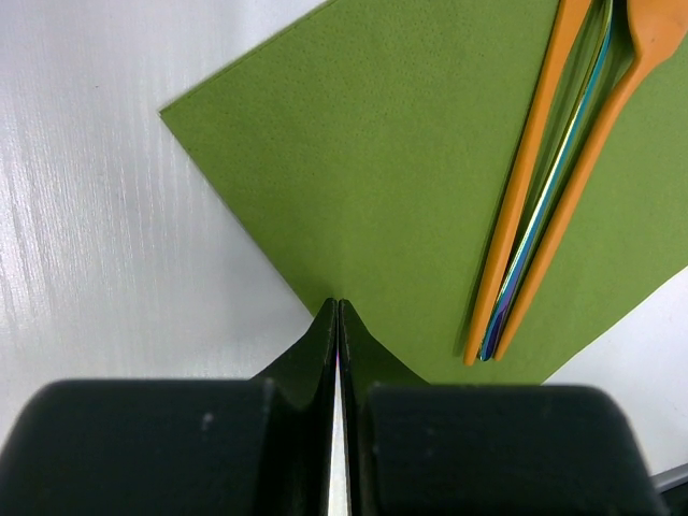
If I wanted my jaws lined up with the orange spoon near (658, 22), how far would I slide sideways (inches)? Reply in plain English. -> 4.7 inches to the right to line up with the orange spoon near (658, 22).
whats the distance to the green paper napkin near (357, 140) from the gripper fingers
Give it in inches. Tell me briefly. -> It's 2.3 inches.
How far away from the viewer does the orange spoon near (658, 22) sit (inches)? Tell me briefly. -> It's about 6.1 inches away.
